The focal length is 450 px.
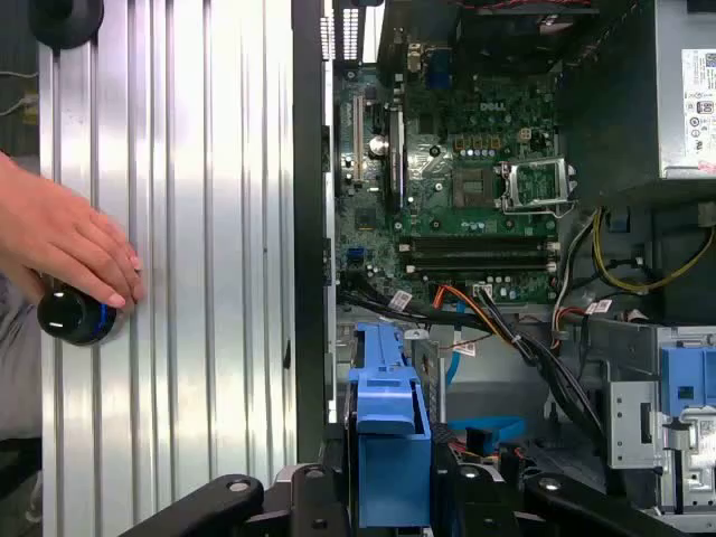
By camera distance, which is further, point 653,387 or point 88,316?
point 88,316

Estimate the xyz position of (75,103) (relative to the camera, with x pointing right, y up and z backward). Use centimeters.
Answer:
(-29.8, 18.1, -46.7)

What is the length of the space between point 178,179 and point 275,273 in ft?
0.472

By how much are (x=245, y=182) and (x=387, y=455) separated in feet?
1.279

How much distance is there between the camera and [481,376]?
46.8 cm

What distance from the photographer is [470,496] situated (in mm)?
102

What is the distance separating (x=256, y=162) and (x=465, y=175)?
0.716 feet

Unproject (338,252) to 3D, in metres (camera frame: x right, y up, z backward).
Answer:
(-0.017, 0.021, -0.447)

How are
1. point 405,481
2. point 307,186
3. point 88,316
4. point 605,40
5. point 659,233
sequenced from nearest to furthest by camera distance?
point 405,481
point 307,186
point 605,40
point 88,316
point 659,233

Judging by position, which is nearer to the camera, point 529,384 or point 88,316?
point 88,316

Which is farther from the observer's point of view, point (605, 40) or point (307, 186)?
point (605, 40)

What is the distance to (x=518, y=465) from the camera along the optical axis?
285 millimetres

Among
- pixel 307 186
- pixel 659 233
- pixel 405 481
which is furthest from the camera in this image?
pixel 659 233

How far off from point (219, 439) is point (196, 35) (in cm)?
42.9

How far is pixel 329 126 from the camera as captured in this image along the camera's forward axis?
0.299 m

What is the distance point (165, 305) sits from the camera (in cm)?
46.5

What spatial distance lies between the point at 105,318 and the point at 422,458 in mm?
394

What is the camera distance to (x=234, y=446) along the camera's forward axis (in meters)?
0.463

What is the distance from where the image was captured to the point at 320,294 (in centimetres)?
29.2

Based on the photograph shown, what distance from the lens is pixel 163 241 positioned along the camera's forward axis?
18.38 inches

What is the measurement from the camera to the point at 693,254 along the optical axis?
41.0cm

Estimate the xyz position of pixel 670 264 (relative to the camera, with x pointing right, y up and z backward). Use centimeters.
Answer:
(31.5, 0.9, -43.9)

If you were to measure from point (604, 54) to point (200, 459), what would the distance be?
1.791 feet
